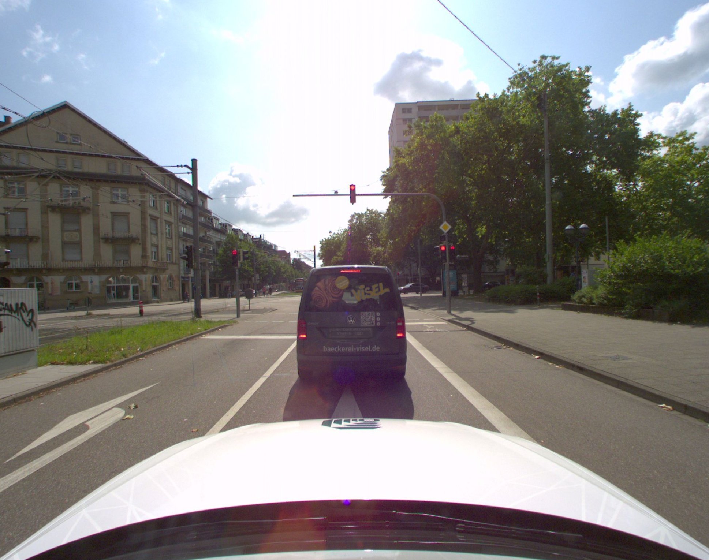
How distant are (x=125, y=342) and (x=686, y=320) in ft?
47.6

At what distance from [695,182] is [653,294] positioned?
2060 inches

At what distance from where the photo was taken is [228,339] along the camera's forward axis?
9845 millimetres

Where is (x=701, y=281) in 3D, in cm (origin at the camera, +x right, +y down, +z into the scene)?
(958, 4, 1008)

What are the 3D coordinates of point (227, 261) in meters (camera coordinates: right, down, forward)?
(-27.09, -3.85, 74.56)

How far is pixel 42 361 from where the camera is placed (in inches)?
253

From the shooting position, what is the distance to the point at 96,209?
42654 mm

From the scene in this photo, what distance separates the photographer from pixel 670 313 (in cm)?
1000

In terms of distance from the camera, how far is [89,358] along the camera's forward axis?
662cm

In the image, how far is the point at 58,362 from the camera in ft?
21.5

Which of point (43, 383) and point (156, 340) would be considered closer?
point (43, 383)

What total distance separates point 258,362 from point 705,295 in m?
12.1

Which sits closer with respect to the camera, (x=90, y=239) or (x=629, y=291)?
(x=629, y=291)

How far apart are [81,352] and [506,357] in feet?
29.1

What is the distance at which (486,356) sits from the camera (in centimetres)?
738

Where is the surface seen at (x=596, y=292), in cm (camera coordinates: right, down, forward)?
(867, 44, 1301)

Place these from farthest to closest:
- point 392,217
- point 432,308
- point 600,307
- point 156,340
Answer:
point 392,217 > point 432,308 > point 600,307 > point 156,340

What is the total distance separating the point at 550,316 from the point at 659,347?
6024mm

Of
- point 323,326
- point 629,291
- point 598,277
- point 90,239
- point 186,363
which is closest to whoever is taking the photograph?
point 323,326

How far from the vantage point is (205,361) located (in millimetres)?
7000

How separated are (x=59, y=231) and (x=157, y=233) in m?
10.5

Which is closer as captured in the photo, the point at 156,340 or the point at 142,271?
the point at 156,340

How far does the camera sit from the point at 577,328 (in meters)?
9.78
